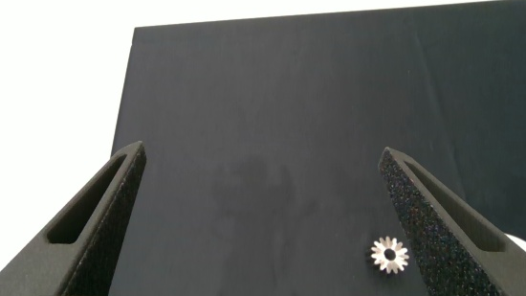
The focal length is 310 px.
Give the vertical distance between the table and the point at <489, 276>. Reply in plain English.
It's 41.0 centimeters up.
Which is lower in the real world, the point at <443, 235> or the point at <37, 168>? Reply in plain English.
The point at <37, 168> is lower.
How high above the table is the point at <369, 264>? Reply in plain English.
It's 0.0 centimeters up.
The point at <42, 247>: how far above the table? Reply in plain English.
Its height is 41.8 centimeters.
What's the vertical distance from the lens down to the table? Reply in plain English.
It's 48.9 centimeters up.
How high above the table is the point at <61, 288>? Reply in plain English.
It's 42.0 centimeters up.
